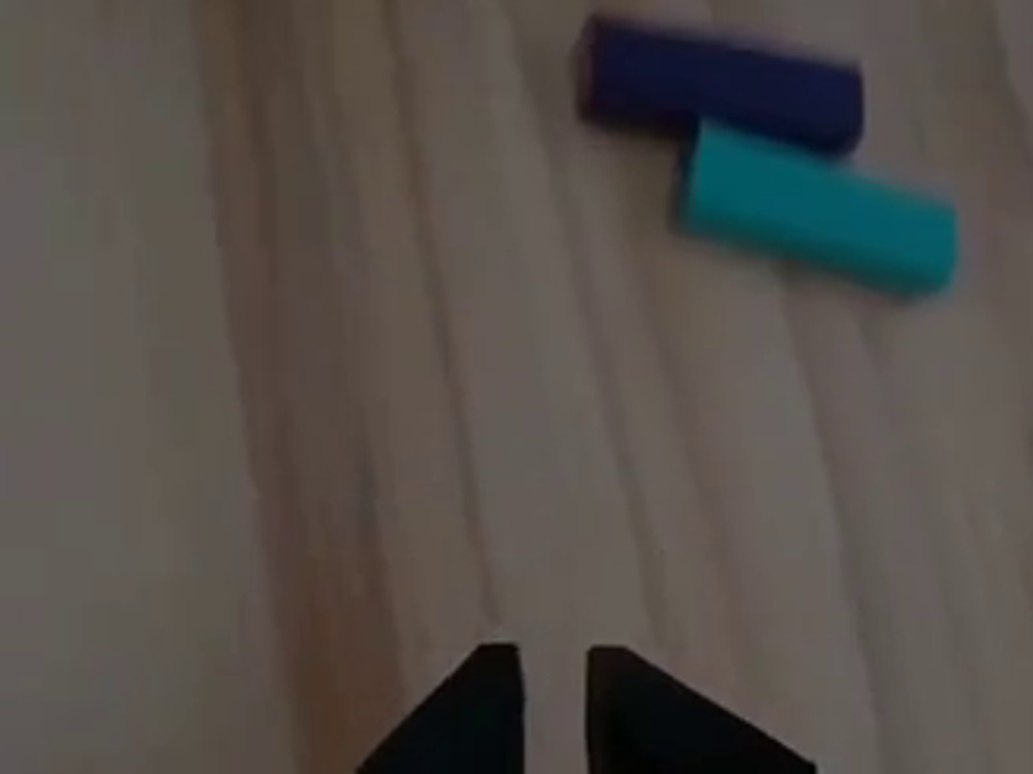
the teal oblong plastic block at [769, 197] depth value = 0.258m
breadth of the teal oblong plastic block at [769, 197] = 0.025m
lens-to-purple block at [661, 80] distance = 0.257m
